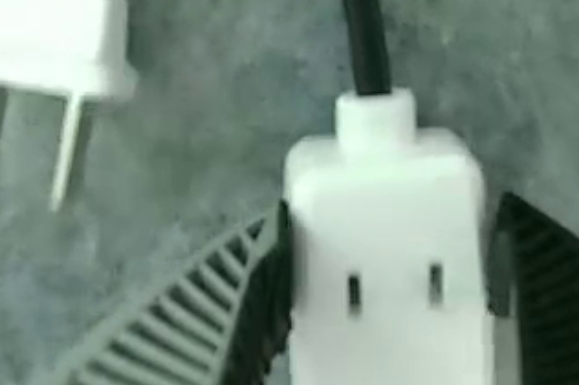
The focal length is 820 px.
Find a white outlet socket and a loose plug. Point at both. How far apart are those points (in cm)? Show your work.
White outlet socket: at (387, 345), depth ~ 11.6 cm
Loose plug: at (39, 26), depth ~ 10.7 cm
Offset across the image ~ 6.3 cm
Depth offset = 11.6 - 10.7 = 0.9 cm
Straight-line distance = sqrt(offset across the image**2 + depth offset**2) = sqrt(6.3**2 + 0.9**2) = 6.4 cm
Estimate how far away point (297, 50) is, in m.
0.127
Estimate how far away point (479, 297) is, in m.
0.118
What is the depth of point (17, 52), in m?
0.107
